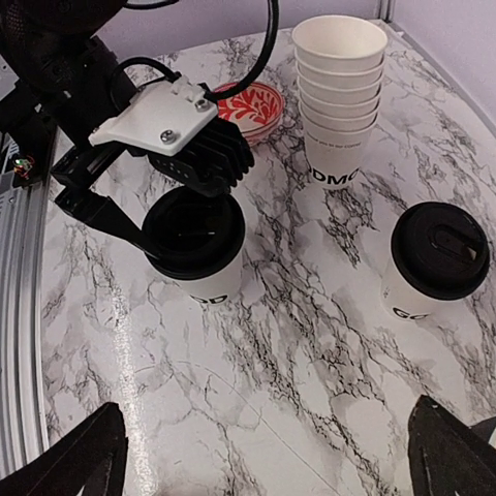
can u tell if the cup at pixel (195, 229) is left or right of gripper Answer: left
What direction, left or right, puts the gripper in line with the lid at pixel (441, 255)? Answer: right
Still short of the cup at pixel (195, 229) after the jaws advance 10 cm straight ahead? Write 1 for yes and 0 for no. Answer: 1
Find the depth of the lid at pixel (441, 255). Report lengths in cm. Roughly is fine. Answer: 25
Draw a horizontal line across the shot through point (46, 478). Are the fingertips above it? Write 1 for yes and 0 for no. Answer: 1
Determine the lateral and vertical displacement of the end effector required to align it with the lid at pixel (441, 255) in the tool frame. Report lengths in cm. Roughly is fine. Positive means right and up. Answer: [14, -3]
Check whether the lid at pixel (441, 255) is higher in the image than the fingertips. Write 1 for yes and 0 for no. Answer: 1
